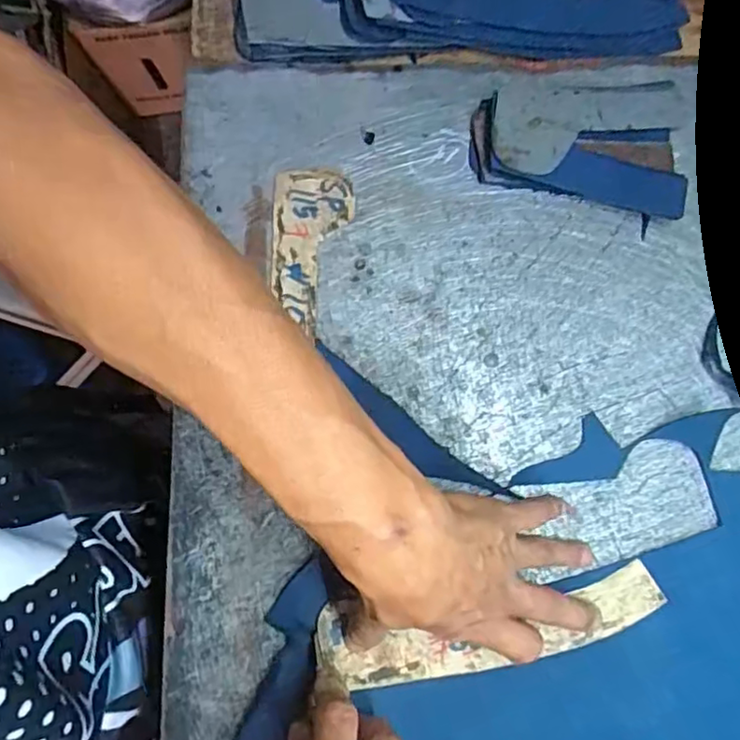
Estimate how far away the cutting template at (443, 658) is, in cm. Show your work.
Edges: (314, 652), (666, 599)
Actual size ~ 21.8 cm
Size in pixels = sqrt((666 - 314)**2 + (652 - 599)**2) = 356 px
Focal length ~ 620 px
Depth = focal length * actual size / size in pixels = 620 * 21.8 / 356 = 38.0 cm
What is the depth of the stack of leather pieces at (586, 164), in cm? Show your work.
Edges: (468, 143), (686, 190)
Actual size ~ 15.7 cm
Size in pixels = sqrt((686 - 468)**2 + (190 - 143)**2) = 223 px
Depth = focal length * actual size / size in pixels = 620 * 15.7 / 223 = 43.7 cm
